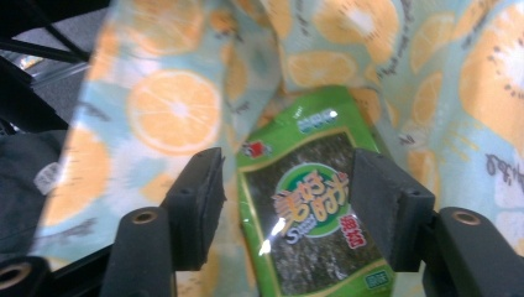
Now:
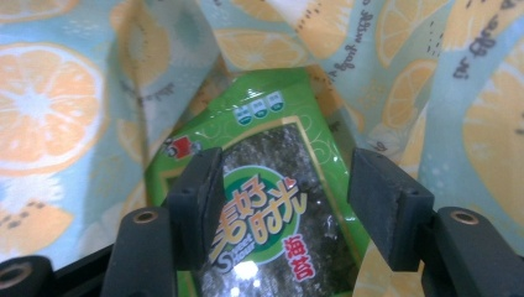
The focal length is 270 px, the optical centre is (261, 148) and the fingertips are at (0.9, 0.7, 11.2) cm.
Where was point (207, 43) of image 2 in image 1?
[271, 72]
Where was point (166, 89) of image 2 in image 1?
[244, 106]
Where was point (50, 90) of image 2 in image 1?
[189, 101]
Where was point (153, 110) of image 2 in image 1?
[236, 121]
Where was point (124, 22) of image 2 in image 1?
[228, 59]
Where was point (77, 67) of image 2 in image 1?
[204, 87]
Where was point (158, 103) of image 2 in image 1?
[238, 116]
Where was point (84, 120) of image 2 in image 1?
[209, 122]
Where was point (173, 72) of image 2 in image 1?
[249, 93]
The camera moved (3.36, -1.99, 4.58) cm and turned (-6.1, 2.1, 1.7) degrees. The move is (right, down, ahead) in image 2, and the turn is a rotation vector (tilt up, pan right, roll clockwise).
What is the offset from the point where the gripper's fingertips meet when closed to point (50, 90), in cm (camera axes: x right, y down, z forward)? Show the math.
Same point in image 1: (189, 101)
Lens distortion: small
With the camera's turn undone = (189, 101) rotated by (6.1, -2.1, -1.7) degrees = (175, 72)
Shift in x = 175 - 50 = 125 px
Pixels from centre = 175 - 261 = -86 px
Depth = (focal length * move right - pixels from centre * move ahead) / shift = (270 * 3.36 - (-86) * 4.58) / 125 = (907.2 - (-393.88)) / 125 = 1301.08 / 125 = 10.4 cm
Right of the camera ≈ -8.3 cm
Down from the camera ≈ -2.2 cm
Offset = (right, down, depth) - fingertips = (-8.3, -2.2, 10.4) - (0.9, 0.7, 11.2) = (-9.2, -2.9, -0.8) cm
Would closing now pinch that exact spot? no
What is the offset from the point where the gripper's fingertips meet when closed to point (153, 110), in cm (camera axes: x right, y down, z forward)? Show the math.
Same point in image 1: (236, 121)
Lens distortion: small
With the camera's turn undone = (236, 121) rotated by (6.1, -2.1, -1.7) degrees = (224, 92)
Shift in x = 224 - 153 = 71 px
Pixels from centre = 224 - 261 = -37 px
Depth = (focal length * move right - pixels from centre * move ahead) / shift = (270 * 3.36 - (-37) * 4.58) / 71 = (907.2 - (-169.46)) / 71 = 1076.66 / 71 = 15.2 cm
Right of the camera = (x - centre x) * depth / focal length = (153 - 261) * 15.2 / 270 = -6.1 cm
Down from the camera = (y - centre y) * depth / focal length = (110 - 148) * 15.2 / 270 = -2.1 cm
Offset = (right, down, depth) - fingertips = (-6.1, -2.1, 15.2) - (0.9, 0.7, 11.2) = (-7.0, -2.8, 4.0) cm
Would closing now pinch that exact spot? no
